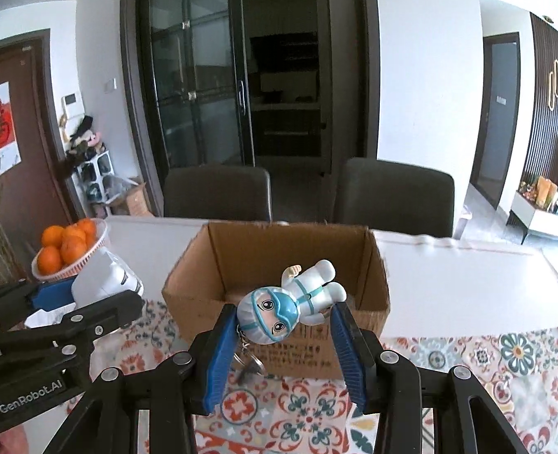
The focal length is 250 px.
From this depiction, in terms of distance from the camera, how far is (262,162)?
3288 millimetres

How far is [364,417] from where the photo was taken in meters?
0.237

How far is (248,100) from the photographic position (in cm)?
136.3

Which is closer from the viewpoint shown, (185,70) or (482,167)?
(185,70)

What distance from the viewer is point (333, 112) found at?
55.41 inches

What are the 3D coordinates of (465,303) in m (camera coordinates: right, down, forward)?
(0.351, 0.138, 0.366)

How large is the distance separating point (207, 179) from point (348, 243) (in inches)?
20.06

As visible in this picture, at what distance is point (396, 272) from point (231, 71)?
1398 mm

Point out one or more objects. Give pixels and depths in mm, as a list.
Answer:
- open cardboard box (253,259): 381 mm

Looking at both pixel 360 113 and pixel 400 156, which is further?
pixel 360 113

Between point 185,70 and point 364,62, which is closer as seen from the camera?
point 364,62

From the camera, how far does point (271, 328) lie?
0.327ft

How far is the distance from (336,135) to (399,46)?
69.6cm

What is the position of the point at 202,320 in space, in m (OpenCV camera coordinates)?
(-0.082, 0.098, 0.248)

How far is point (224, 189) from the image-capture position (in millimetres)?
702

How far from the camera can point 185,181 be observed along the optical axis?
2.410 ft

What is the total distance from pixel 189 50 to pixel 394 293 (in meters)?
1.674

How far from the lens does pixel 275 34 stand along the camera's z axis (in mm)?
2533
